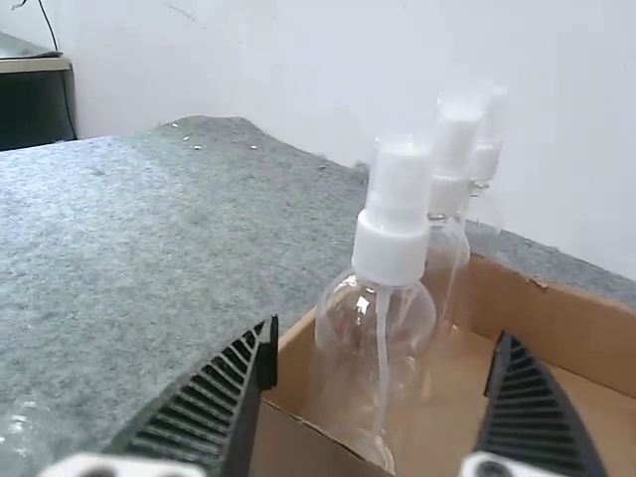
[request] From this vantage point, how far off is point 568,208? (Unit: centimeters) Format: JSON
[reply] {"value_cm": 41.6}
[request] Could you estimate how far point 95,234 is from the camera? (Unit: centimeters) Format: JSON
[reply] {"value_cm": 38.0}
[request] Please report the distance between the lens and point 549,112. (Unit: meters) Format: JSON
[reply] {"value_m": 0.402}
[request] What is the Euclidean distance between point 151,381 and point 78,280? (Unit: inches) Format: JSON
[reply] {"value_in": 4.7}
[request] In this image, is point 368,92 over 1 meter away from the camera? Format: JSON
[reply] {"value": false}
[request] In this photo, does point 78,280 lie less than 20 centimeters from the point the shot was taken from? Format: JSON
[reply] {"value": false}
